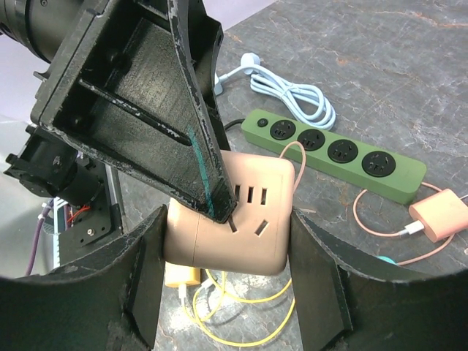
breadth of the green power strip at (336, 153): 2.0 inches
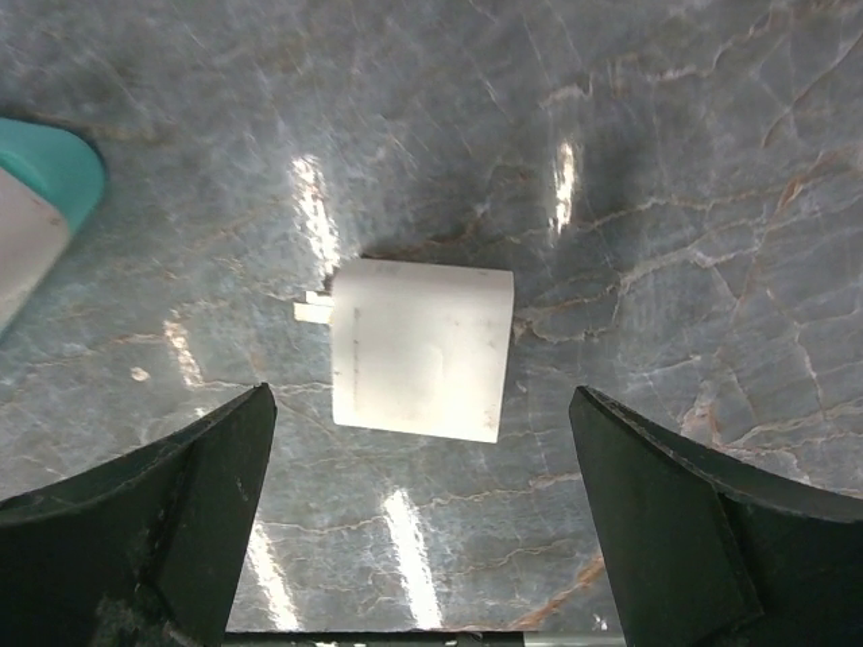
breadth of the white plug at (421, 348): 2.2 inches
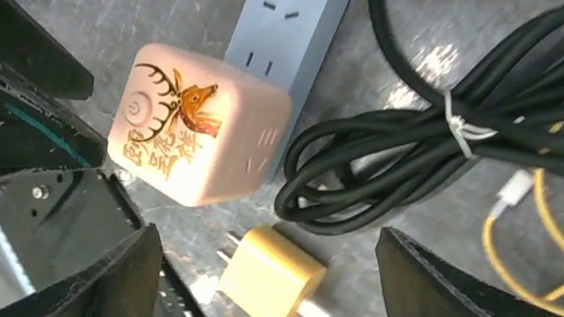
breadth of the yellow plug at (270, 281): 1.7 inches
